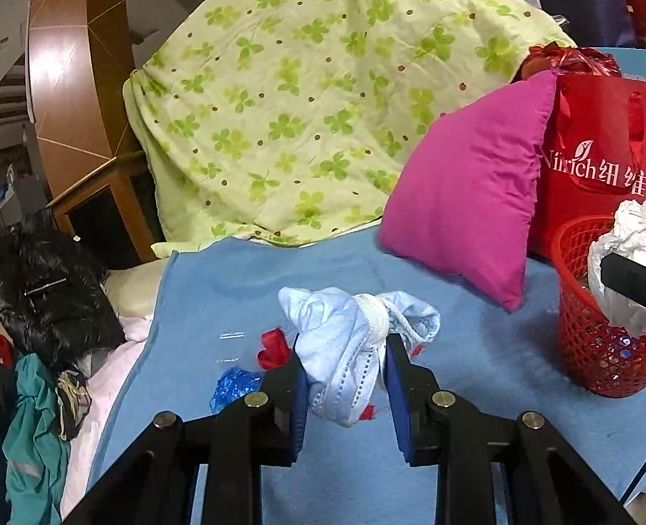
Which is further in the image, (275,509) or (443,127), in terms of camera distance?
(443,127)

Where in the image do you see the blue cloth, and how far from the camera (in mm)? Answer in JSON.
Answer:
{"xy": [468, 369], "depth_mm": 317}

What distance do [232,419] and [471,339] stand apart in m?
0.369

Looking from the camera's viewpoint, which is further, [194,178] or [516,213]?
[194,178]

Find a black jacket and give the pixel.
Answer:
(45, 296)

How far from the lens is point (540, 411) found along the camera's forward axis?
23.0cm

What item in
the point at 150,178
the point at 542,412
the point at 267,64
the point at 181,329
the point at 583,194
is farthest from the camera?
the point at 150,178

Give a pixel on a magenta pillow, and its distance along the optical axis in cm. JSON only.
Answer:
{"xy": [473, 192], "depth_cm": 39.9}

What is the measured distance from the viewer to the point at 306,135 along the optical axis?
976 millimetres

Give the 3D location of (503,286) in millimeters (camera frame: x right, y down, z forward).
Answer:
(257, 34, 376)

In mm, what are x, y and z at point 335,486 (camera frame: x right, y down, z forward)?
(8, 222, 240)

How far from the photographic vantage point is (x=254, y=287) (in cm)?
64.6

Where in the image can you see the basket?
[602,360]

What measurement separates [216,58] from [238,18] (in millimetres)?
182

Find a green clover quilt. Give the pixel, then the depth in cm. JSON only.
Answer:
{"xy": [321, 89], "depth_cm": 92.9}

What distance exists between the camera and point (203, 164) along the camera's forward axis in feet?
2.991

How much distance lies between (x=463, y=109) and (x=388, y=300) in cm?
54.7

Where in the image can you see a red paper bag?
[631, 157]

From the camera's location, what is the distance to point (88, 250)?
80.8 centimetres

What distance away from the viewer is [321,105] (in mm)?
949

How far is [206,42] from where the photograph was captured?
2.776ft

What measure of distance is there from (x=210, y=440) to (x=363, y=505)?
242mm

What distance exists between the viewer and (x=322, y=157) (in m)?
0.971
